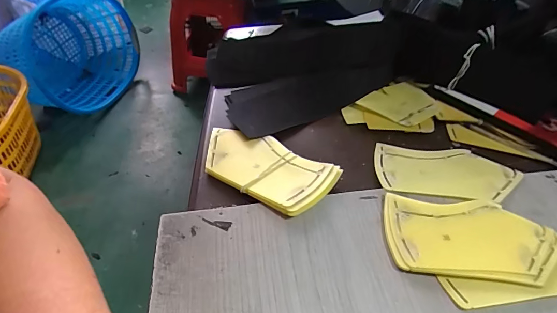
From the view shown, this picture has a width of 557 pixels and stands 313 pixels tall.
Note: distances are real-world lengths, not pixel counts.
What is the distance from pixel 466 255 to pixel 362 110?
215 millimetres

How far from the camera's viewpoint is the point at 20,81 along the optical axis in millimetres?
1340

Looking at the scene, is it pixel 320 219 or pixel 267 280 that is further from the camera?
pixel 320 219

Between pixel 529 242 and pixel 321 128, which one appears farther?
pixel 321 128

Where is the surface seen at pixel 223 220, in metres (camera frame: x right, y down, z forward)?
(-0.049, 0.057, 0.313)

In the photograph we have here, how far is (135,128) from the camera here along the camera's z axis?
1.578m

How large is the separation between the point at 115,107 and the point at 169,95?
10.47 inches

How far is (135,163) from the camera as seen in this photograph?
1443 millimetres

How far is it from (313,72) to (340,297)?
328mm

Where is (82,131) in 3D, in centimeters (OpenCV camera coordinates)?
(-85.2, -10.9, 153.7)

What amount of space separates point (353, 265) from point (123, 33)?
6.279ft

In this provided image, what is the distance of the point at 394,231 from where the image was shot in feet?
0.997

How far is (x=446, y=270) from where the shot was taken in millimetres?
278

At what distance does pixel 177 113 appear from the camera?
5.752 feet

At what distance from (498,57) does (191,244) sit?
41.0 centimetres

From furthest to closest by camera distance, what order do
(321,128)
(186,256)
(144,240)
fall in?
(144,240)
(321,128)
(186,256)

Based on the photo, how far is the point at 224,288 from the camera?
269mm

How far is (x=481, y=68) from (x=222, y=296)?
1.303ft

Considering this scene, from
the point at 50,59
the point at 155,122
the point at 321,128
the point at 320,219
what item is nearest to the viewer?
the point at 320,219

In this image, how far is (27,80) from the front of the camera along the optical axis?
1391mm

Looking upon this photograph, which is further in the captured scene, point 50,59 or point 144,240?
point 50,59

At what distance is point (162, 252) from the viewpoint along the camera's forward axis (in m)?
0.289

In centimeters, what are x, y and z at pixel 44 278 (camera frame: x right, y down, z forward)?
(-14.7, 7.7, 22.2)
